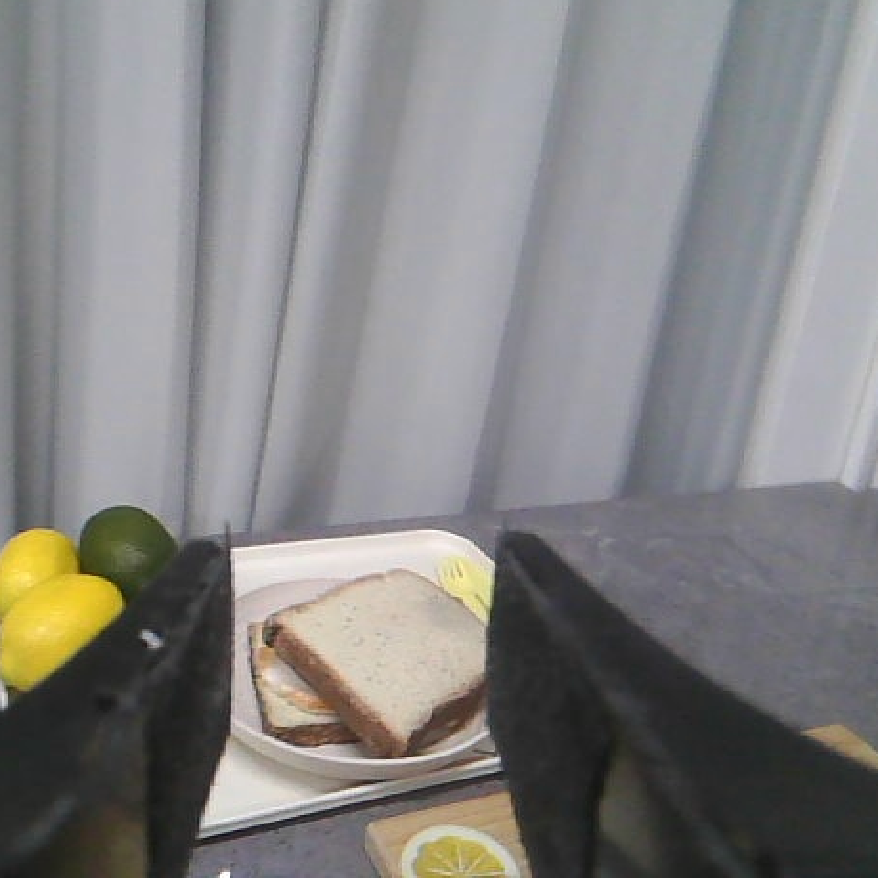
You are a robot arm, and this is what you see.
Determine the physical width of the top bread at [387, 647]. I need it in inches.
4.2 in.
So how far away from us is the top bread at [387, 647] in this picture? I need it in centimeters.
54.1 cm.
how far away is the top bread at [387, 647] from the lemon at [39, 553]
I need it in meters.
0.226 m.
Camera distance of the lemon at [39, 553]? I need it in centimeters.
58.8 cm.
